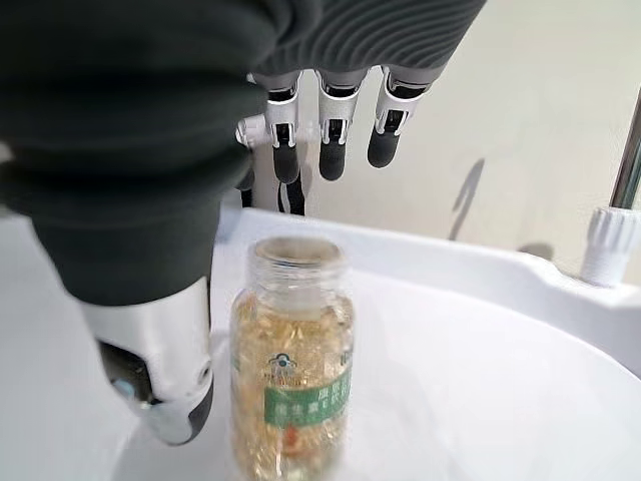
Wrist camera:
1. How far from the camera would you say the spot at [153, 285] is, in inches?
Approx. 2.0 in.
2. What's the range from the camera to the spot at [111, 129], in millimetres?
Approx. 38 mm.
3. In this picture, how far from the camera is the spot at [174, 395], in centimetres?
Approx. 6.5 cm.
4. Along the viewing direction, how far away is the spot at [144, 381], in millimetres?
Approx. 60 mm.
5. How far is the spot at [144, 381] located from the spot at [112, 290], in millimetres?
Approx. 22 mm.
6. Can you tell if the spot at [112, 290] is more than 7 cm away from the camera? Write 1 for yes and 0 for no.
0
